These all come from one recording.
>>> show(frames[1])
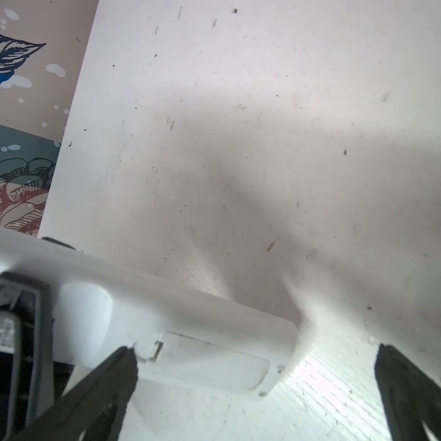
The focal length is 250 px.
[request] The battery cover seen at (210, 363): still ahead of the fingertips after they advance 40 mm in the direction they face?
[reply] Nope
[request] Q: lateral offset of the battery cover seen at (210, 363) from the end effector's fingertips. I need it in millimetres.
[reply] left by 22
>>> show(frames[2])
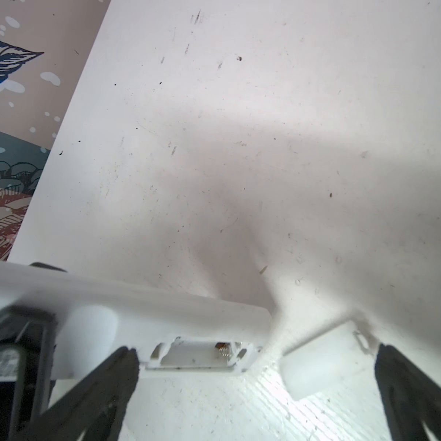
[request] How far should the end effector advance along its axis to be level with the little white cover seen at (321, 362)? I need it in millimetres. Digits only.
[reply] 41
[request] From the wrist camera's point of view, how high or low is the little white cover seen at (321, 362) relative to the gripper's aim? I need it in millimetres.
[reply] down by 63
